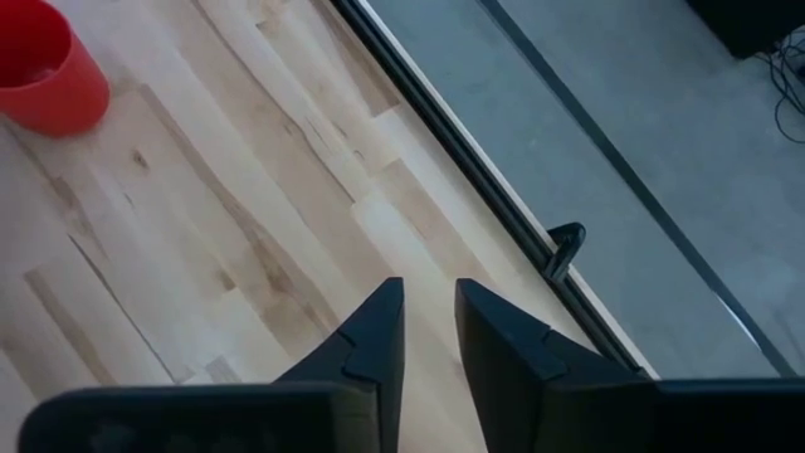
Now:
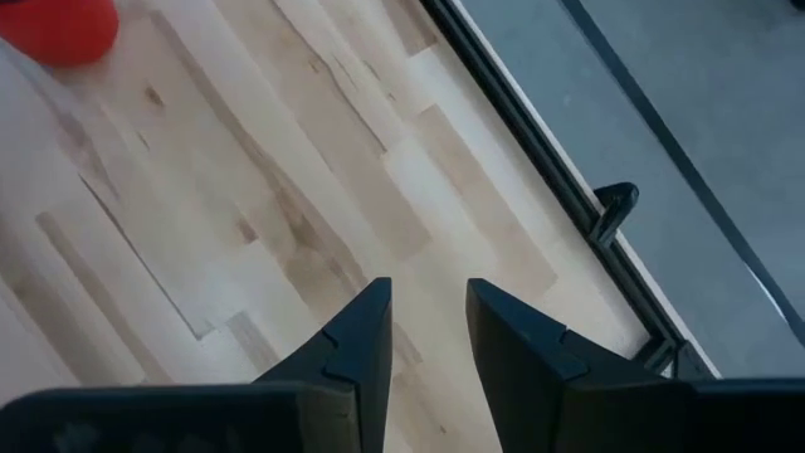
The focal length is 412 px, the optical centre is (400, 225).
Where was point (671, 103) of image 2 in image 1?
[630, 143]
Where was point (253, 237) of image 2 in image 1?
[232, 285]
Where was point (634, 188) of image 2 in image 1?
[581, 227]
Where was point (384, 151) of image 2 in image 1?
[353, 202]
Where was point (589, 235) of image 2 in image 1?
[544, 272]
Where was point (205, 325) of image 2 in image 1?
[185, 371]
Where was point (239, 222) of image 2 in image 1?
[219, 272]
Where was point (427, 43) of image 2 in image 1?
[389, 105]
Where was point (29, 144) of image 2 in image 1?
[21, 206]
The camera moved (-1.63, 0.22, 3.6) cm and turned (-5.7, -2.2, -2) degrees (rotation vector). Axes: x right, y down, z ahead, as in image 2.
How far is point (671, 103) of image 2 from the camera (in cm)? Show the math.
Same point in image 1: (630, 143)
Lens distortion: small
With the camera's turn undone = (630, 143) rotated by (5.7, 2.2, 2) degrees = (661, 106)
Disparity in x = 661 - 671 = -10 px
Pixels from centre = 661 - 400 = 261 px
Depth = (focal length * move right - pixels from centre * move ahead) / disparity = (412 * (-1.63) - 261 * 3.6) / (-10) = (-671.56 - 939.6) / (-10) = -1611.16 / (-10) = 161.1 cm
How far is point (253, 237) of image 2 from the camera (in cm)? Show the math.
Same point in image 1: (232, 285)
Lens distortion: small
With the camera's turn undone = (232, 285) rotated by (5.7, 2.2, 2) degrees = (250, 238)
Disparity in x = 250 - 253 = -3 px, too small to triangulate
Estimated depth: about 36.2 cm
